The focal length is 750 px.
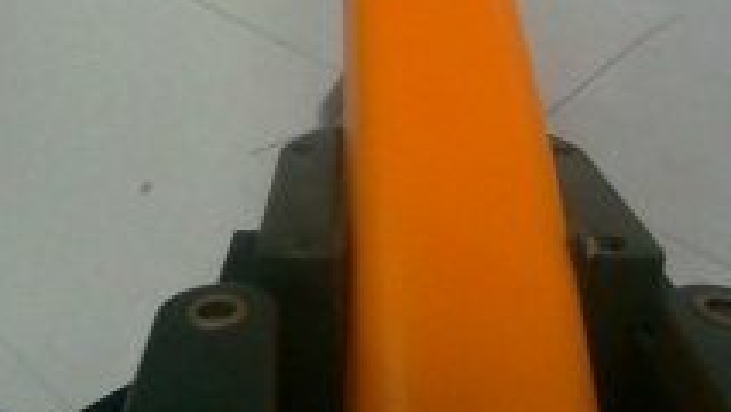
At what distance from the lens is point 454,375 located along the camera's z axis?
71 mm

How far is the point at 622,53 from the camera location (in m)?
0.156

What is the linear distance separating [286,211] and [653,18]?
0.355 feet

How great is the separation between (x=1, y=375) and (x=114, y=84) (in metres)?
0.074

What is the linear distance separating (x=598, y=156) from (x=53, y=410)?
0.121m

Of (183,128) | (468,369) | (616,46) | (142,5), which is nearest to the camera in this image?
(468,369)

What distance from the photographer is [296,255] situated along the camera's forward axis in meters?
0.078

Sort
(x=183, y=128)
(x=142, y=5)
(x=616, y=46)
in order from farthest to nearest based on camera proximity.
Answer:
(x=142, y=5) → (x=183, y=128) → (x=616, y=46)

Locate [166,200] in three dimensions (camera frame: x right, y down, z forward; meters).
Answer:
(-0.045, -0.001, 0.169)

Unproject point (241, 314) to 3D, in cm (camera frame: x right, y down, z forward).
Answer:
(-1.2, 1.0, 7.2)

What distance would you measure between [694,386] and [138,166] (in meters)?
0.140

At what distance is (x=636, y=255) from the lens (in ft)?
0.257

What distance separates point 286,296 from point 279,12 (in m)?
0.122

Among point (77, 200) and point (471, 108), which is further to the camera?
point (77, 200)

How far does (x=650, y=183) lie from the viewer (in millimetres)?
143

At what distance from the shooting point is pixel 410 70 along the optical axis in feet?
0.291

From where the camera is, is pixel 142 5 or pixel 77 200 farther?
pixel 142 5

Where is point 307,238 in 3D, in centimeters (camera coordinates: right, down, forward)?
(-0.6, 0.3, 8.1)

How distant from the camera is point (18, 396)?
0.518ft

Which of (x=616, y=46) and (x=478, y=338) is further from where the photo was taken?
(x=616, y=46)

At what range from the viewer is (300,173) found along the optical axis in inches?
3.74

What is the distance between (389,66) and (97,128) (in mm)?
118

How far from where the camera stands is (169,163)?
17.4 cm
